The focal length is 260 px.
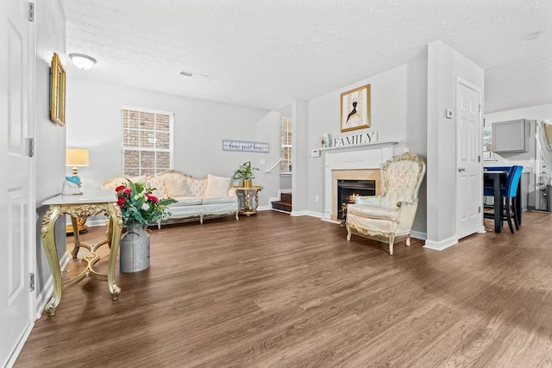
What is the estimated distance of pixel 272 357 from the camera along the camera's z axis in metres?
1.22

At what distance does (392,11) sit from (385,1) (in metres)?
0.20

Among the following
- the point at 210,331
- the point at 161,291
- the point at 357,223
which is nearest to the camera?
the point at 210,331

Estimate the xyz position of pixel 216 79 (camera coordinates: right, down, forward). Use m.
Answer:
(-1.02, -1.78, 4.38)

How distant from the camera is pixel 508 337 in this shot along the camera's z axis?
1.37 metres

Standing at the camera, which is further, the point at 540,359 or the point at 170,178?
the point at 170,178

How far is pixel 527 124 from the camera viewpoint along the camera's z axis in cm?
583

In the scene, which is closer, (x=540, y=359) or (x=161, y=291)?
(x=540, y=359)

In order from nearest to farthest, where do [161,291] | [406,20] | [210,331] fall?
1. [210,331]
2. [161,291]
3. [406,20]

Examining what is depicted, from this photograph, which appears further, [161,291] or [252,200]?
[252,200]

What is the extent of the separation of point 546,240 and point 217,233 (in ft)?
14.4

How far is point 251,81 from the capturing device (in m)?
4.48

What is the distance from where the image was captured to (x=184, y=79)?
14.3 ft

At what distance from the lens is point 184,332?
4.66 ft

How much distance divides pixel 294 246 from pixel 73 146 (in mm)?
4123

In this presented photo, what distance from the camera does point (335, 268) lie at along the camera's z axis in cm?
237

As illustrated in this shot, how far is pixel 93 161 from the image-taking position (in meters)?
4.51

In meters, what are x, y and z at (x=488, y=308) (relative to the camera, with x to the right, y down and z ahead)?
(1.39, 0.81, 1.67)

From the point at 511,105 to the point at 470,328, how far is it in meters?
6.63

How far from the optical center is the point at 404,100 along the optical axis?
3.71 meters

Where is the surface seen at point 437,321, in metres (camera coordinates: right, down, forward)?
(0.96, 0.82, 1.52)

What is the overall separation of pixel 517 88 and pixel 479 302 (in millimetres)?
4987

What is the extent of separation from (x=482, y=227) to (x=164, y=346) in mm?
4450
